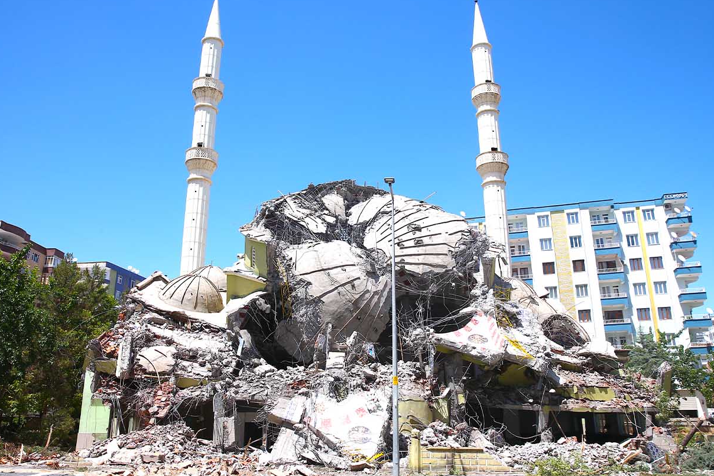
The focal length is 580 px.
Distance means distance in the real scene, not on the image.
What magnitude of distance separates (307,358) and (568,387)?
9768 mm

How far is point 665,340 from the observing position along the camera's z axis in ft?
133

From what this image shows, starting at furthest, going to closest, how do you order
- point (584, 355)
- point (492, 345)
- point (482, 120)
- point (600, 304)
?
1. point (600, 304)
2. point (482, 120)
3. point (584, 355)
4. point (492, 345)

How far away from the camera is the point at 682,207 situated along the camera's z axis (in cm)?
5115

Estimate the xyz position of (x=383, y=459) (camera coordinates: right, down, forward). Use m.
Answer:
(0.77, 6.52, 17.08)

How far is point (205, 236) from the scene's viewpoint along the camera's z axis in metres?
35.8

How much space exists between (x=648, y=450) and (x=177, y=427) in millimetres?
15554

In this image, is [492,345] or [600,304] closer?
[492,345]

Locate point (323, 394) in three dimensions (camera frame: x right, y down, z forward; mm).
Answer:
(-1129, 5198, 19250)

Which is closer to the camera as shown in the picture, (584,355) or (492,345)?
(492,345)

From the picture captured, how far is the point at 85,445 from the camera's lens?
2212cm

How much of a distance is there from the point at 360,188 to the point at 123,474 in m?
15.4

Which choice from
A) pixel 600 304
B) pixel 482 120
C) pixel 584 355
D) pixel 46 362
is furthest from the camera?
pixel 600 304

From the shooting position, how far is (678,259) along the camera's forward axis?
49.1 m

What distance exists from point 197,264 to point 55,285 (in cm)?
800

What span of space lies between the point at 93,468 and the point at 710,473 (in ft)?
56.9

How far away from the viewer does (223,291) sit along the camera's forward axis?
27797 millimetres

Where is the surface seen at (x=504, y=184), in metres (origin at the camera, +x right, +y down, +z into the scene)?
(9.41, -3.43, 37.27)

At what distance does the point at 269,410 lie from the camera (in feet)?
62.8

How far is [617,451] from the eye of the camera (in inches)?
723

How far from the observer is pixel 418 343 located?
66.4 feet

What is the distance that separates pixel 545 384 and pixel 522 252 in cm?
3267

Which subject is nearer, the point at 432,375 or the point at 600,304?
the point at 432,375
